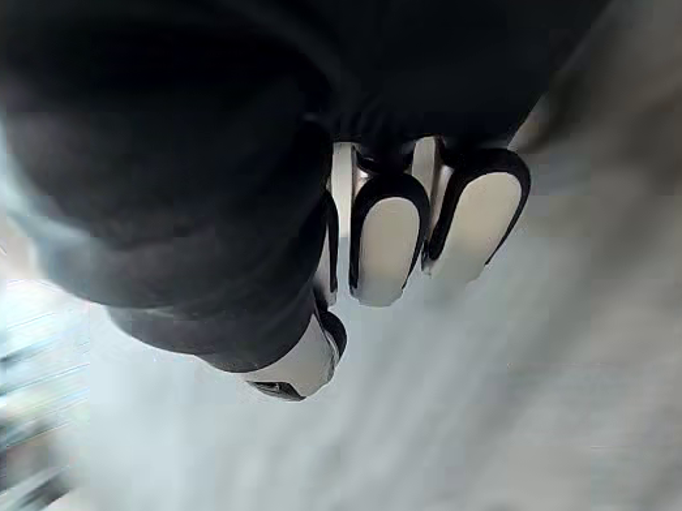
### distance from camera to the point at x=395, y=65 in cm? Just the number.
6.5

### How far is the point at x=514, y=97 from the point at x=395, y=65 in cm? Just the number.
3.2

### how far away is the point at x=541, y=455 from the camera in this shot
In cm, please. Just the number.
51.2

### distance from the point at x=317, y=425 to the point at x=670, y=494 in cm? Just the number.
52.4

